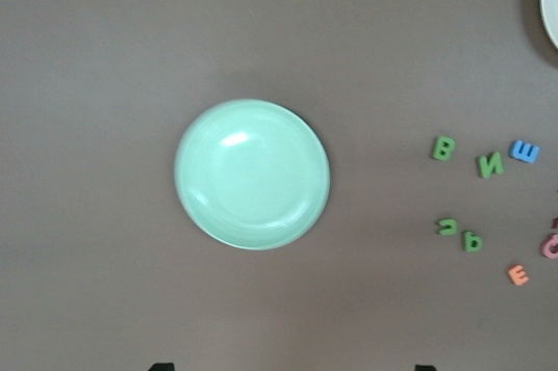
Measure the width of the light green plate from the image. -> Just about 202 mm.
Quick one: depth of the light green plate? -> The depth is 559 mm.
